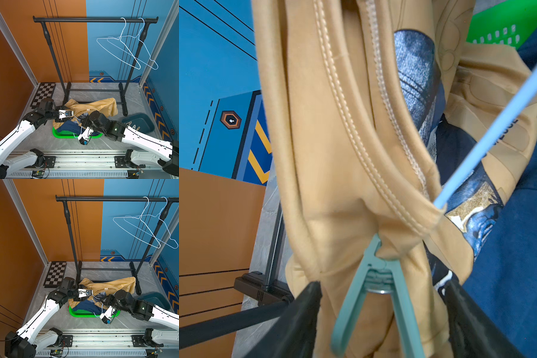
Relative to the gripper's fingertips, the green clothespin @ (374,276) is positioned 0.01 m left, 0.01 m up and 0.00 m back.
